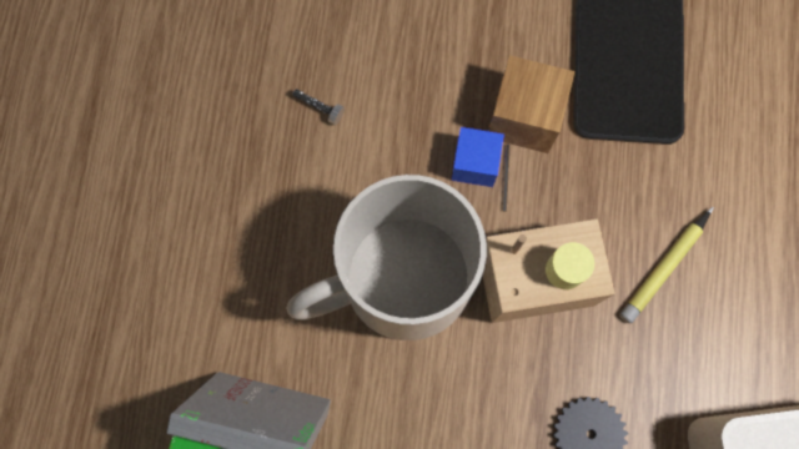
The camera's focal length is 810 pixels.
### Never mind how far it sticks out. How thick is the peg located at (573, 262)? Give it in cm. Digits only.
2.4

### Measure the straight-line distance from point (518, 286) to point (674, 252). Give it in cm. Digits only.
12.4

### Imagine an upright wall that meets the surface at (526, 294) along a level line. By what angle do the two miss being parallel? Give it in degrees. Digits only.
90

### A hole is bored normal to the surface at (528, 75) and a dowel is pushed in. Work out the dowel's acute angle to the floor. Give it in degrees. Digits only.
90

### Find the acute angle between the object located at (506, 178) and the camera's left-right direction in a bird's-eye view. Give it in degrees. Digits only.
85

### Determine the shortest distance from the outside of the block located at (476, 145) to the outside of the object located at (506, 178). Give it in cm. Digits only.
0.4

